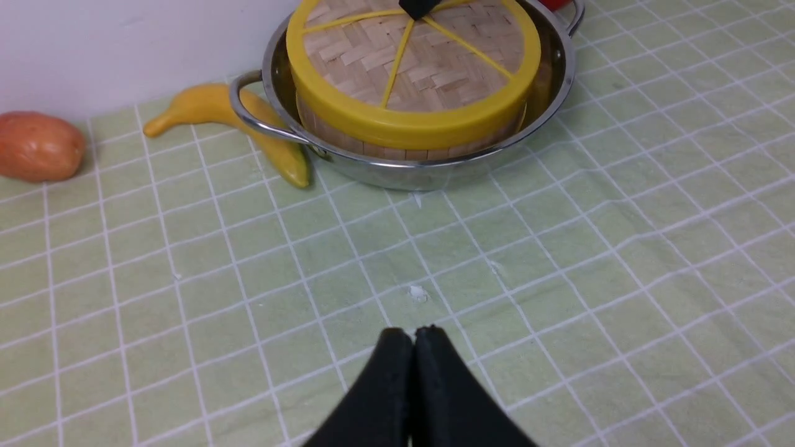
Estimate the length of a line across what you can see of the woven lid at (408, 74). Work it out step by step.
Actual span: about 19.7 cm
Opposite edges: (293, 74), (534, 74)
Span in the image = 534 - 293 = 241 px
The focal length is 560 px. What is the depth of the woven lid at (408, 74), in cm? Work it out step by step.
Depth = focal length * actual span / span in the image = 560 * 19.7 / 241 = 45.8 cm
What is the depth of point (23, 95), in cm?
53.4
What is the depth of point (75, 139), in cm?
51.2
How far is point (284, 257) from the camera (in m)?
0.465
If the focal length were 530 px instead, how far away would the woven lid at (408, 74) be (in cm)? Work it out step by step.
Depth = focal length * actual span / span in the image = 530 * 19.7 / 241 = 43.3 cm
